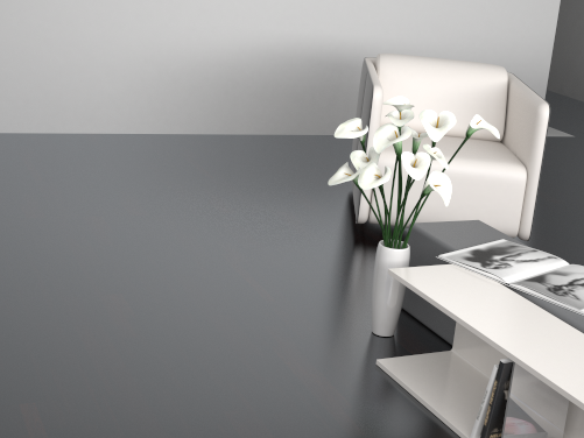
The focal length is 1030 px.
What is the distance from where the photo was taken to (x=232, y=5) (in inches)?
230

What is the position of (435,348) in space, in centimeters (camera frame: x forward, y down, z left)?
(338, 42, -47)

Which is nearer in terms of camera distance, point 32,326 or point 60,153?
point 32,326

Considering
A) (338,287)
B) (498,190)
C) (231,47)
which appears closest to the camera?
(338,287)

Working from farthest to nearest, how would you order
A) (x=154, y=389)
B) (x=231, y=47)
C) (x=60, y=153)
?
1. (x=231, y=47)
2. (x=60, y=153)
3. (x=154, y=389)

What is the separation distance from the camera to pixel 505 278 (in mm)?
3115

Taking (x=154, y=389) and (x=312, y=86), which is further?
(x=312, y=86)

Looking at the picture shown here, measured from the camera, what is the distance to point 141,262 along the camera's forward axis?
3874mm

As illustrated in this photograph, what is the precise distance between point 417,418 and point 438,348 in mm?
509

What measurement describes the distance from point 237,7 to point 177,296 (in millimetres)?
2708

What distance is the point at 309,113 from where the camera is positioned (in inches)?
246

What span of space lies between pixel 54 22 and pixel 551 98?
186 inches

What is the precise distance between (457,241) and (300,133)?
2.91 metres

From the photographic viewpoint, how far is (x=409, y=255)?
3371 millimetres

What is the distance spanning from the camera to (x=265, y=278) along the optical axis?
3840 millimetres

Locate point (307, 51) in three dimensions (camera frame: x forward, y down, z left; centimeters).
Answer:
(612, -101, -9)

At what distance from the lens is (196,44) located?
19.1ft

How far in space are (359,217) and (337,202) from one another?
530 millimetres

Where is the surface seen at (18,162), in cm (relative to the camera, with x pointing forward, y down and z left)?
(503, -28, 134)

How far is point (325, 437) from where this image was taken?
2.76m

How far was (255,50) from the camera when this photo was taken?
5985 millimetres

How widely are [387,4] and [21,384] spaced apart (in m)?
4.02

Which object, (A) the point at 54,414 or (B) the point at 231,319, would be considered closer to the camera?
(A) the point at 54,414
